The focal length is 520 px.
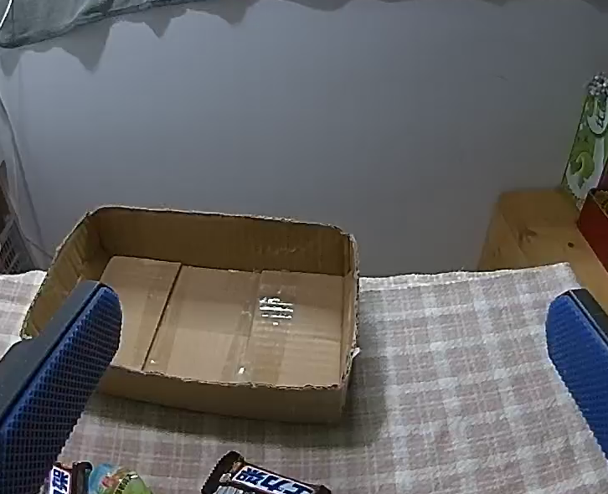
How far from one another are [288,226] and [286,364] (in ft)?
0.411

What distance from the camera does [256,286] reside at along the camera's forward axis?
19.07 inches

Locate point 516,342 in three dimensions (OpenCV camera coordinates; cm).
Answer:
(18.7, 9.2, 43.2)

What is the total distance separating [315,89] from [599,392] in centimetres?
76.7

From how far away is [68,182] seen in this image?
0.908 meters

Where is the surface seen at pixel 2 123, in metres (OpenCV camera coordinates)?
(-0.555, -0.198, 0.811)

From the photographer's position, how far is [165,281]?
48.5cm

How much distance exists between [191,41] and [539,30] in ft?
1.880

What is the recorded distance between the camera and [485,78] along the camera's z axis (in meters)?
0.797

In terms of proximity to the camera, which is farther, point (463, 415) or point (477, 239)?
point (477, 239)

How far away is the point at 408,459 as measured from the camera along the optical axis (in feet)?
1.186

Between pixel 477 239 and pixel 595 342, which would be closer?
pixel 595 342

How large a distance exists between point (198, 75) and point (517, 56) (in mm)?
532

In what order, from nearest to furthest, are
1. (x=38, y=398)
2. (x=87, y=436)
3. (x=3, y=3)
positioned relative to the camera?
(x=38, y=398) < (x=87, y=436) < (x=3, y=3)

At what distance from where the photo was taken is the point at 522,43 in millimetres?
753

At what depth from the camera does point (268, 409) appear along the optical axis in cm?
37.0

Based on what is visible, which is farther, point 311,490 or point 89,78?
point 89,78

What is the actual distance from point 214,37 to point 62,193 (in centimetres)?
44.7

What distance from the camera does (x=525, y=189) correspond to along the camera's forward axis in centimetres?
97.1

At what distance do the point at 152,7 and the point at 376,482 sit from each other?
2.270ft

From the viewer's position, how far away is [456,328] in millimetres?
448

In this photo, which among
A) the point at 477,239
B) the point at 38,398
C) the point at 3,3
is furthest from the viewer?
the point at 477,239

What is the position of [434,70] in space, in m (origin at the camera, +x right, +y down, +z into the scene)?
(0.213, -0.283, 0.785)
